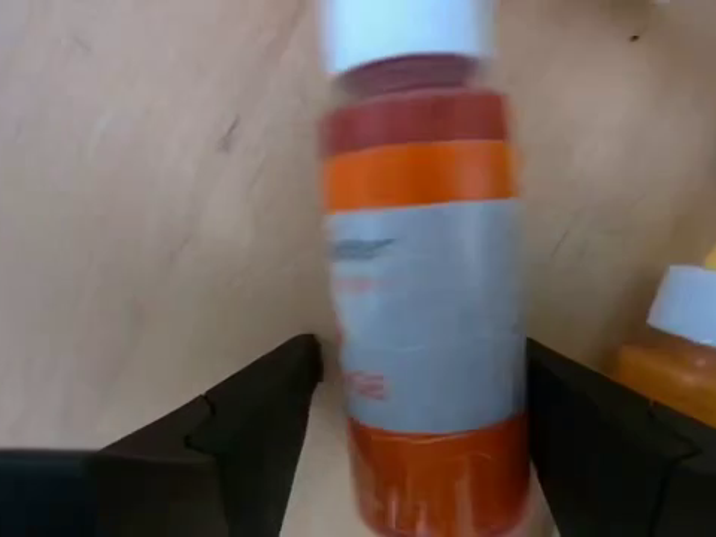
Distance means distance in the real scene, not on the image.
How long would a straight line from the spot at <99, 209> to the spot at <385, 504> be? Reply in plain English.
Somewhere around 0.079 m.
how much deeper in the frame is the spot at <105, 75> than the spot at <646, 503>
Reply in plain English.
0.033 m behind.
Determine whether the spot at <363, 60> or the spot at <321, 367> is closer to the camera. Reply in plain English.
The spot at <363, 60> is in front.
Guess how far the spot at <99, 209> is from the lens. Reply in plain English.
0.097 m, roughly.
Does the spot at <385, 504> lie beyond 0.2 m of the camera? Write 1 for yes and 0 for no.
0
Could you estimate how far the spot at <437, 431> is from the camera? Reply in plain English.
Its depth is about 0.079 m.
